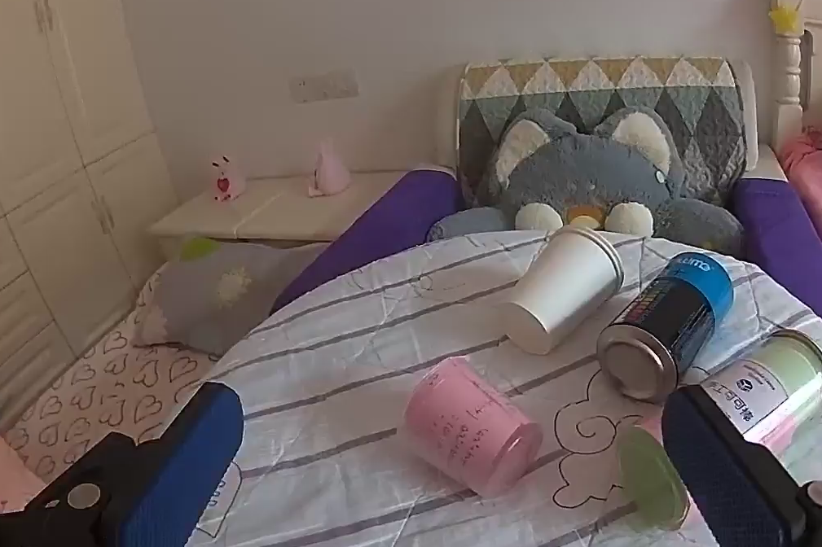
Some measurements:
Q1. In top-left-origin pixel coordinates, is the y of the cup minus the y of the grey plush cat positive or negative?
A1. positive

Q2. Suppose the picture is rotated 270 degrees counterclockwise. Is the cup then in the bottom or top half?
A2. bottom

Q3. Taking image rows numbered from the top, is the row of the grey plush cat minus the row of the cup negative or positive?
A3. negative

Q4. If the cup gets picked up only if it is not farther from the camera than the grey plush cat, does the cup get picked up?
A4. yes

